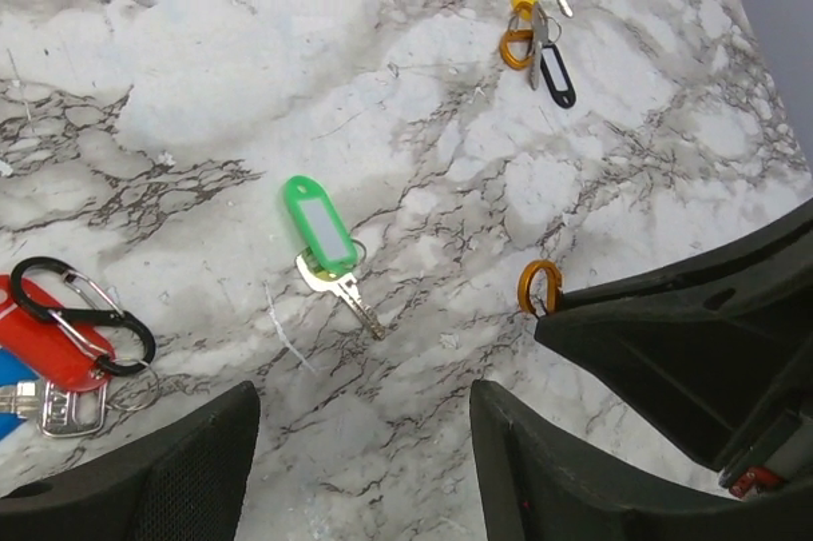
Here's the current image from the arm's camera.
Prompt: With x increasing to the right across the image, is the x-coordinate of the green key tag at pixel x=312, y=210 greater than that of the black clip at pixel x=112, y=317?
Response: Yes.

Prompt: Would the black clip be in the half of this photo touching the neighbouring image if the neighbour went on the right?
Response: No.

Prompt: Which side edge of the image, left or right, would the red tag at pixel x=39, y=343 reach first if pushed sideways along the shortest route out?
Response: Left.

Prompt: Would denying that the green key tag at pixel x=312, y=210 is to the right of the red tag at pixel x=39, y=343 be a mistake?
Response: Yes.

